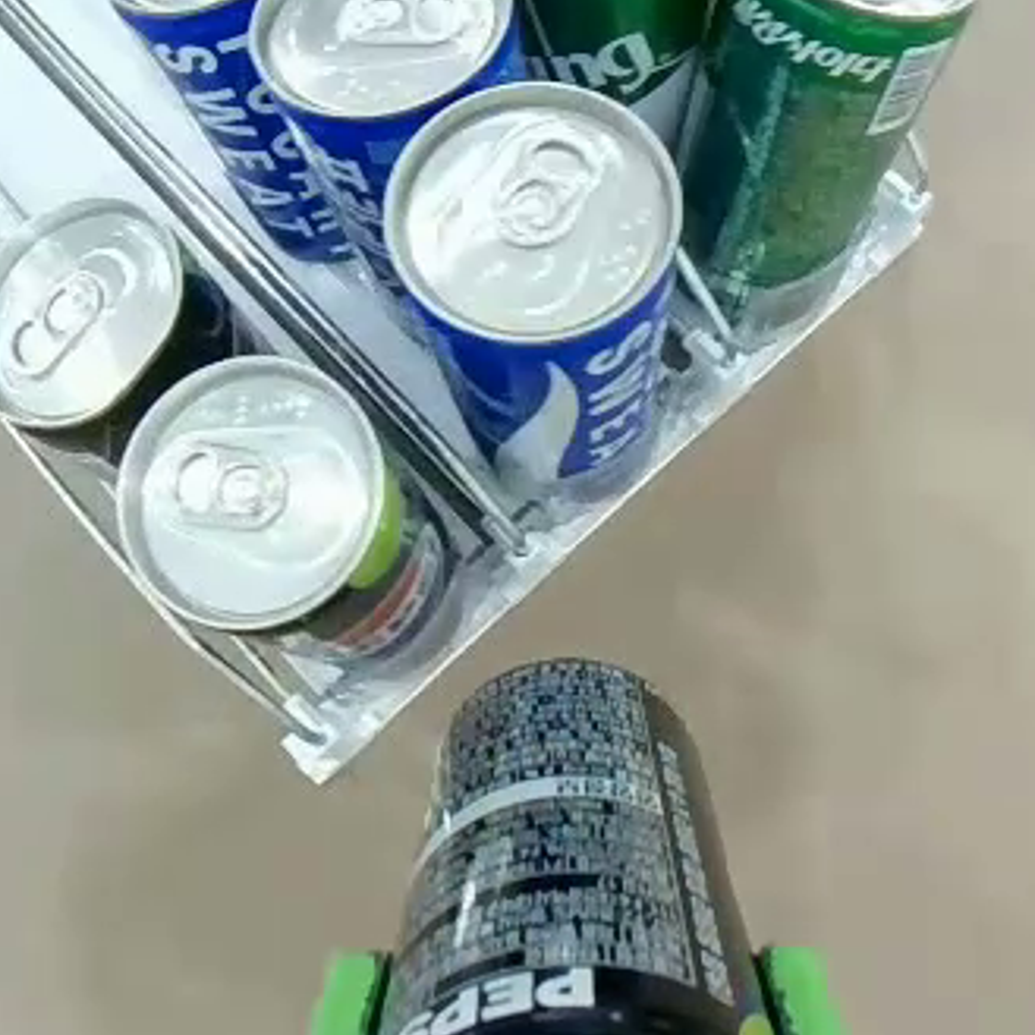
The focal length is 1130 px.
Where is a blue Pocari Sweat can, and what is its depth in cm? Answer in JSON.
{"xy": [536, 190], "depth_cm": 18.9}
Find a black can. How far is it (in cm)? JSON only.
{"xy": [89, 313], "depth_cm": 20.8}
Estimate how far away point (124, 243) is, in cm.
21.0
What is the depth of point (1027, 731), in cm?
31.9
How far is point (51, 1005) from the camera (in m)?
0.321
